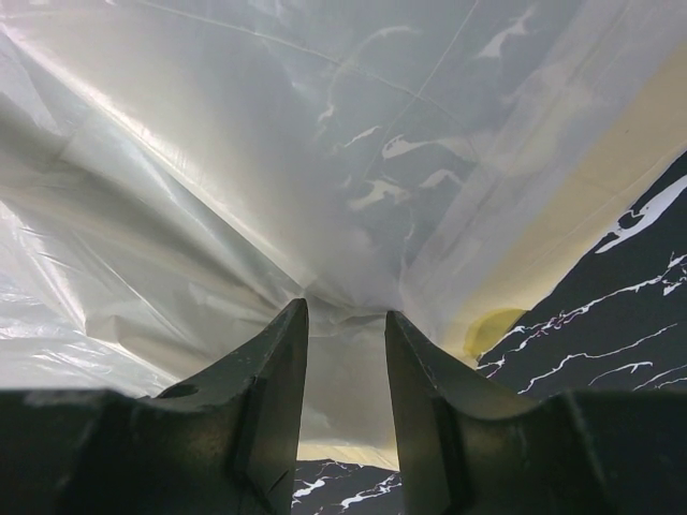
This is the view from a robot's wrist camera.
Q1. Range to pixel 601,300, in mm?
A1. 160 mm

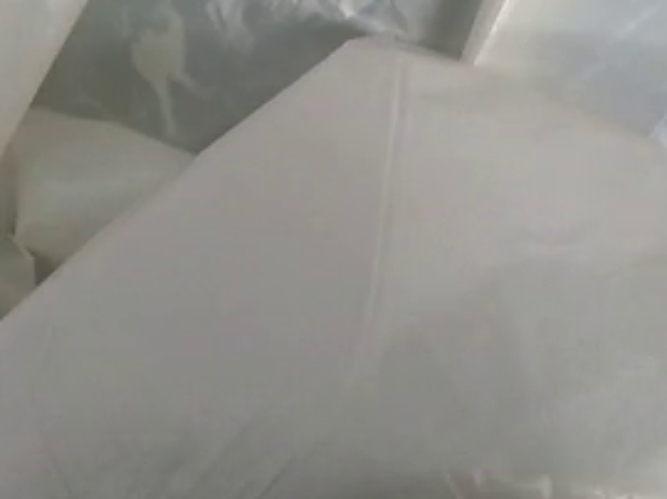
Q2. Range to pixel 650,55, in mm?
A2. 171 mm

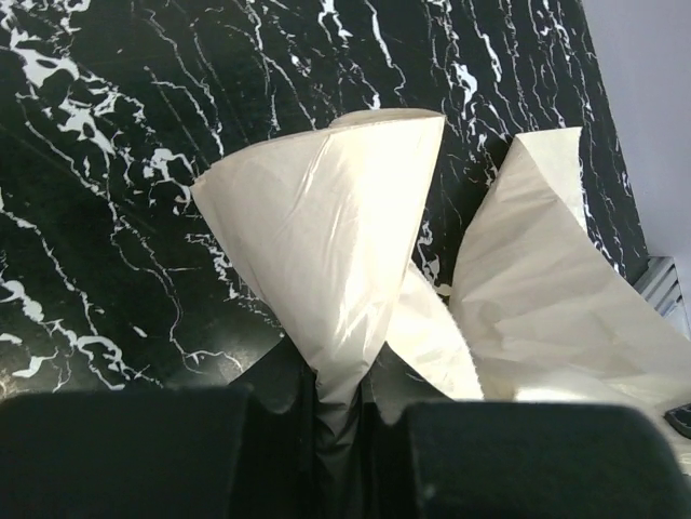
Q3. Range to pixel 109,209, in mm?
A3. 272 mm

